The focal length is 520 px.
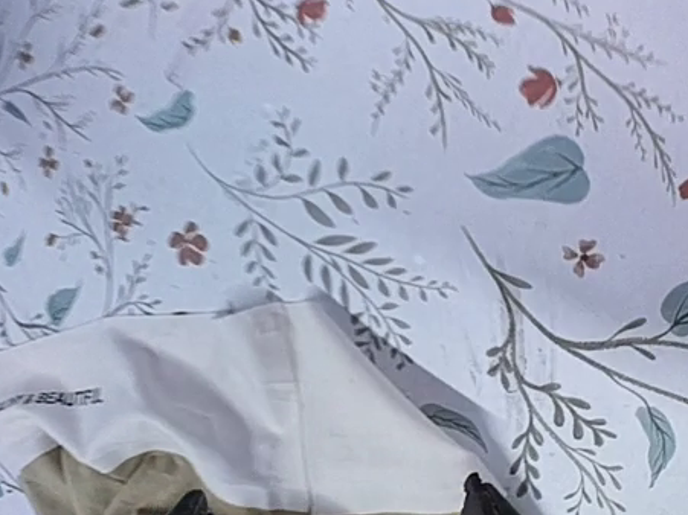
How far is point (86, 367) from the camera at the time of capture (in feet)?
0.695

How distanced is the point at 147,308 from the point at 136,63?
9.8cm

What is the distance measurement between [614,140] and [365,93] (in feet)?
0.247

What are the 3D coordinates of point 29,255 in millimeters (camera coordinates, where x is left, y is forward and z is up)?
(153, 222, 0)

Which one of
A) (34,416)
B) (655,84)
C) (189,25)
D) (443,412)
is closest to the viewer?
(655,84)

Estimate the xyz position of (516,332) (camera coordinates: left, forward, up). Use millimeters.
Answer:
(-50, 145, -22)

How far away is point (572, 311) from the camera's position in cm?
13.8

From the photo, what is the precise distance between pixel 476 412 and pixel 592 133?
8.9 cm

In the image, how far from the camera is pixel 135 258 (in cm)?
19.5

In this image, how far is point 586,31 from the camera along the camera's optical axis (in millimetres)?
128

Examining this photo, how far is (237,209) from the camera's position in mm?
175

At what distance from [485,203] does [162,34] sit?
0.137 metres

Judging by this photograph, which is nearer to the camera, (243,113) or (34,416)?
(243,113)

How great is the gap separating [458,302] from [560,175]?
47mm

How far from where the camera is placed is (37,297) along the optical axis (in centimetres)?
22.2

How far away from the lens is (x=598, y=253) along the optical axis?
134mm

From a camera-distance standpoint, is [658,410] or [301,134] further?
[301,134]

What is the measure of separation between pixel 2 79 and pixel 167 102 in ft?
0.414

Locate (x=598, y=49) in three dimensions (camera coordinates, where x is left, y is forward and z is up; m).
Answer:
(-0.073, 0.128, 0.059)

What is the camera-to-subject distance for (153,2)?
0.182 metres

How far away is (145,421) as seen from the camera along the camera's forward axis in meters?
0.178

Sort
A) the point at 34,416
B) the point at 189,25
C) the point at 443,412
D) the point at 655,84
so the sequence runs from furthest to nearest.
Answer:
1. the point at 34,416
2. the point at 189,25
3. the point at 443,412
4. the point at 655,84

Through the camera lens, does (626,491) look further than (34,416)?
No
